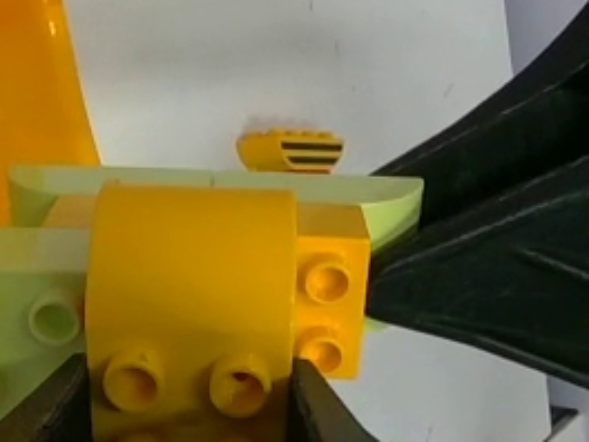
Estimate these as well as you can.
[request] Looking at this photo, what's the depth of the yellow lego at (195,376) in mm?
[reply] 133 mm
[request] In terms of distance to the camera, which is greater: the surface at (335,414) or the surface at (68,244)?
[reply] the surface at (68,244)
[request] Of the surface at (197,324) and the surface at (367,380), which is a longer way from the camera?
[reply] the surface at (367,380)
[request] Nearer to camera: the surface at (445,251), or the surface at (224,213)?
[reply] the surface at (224,213)
[request] Depth of the surface at (85,344) from the viewer in mm?
[reply] 142 mm
[request] How far from the yellow lego at (195,376) is the surface at (367,380) in mm?
[reply] 486 mm
